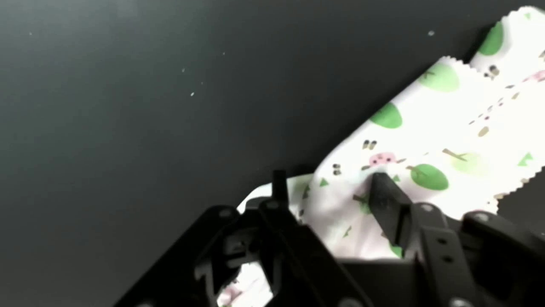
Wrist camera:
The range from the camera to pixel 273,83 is 16.5 cm.
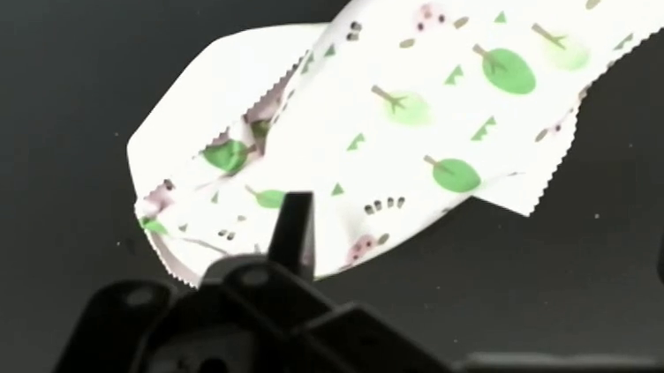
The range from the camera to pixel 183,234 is 23.5 cm.
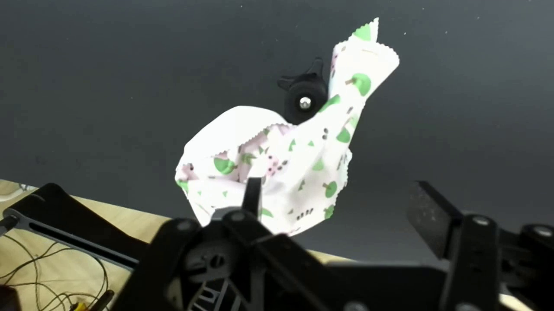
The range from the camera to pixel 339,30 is 38.5 cm.
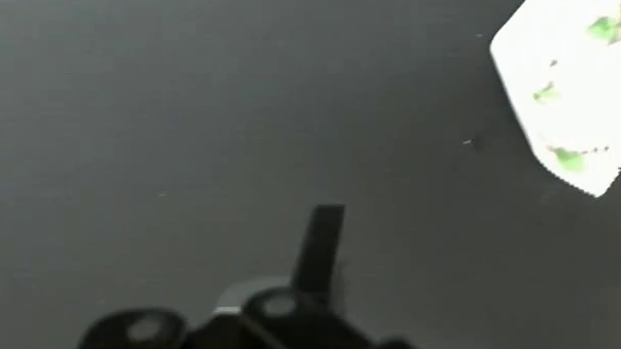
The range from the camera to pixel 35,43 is 38.9 cm.
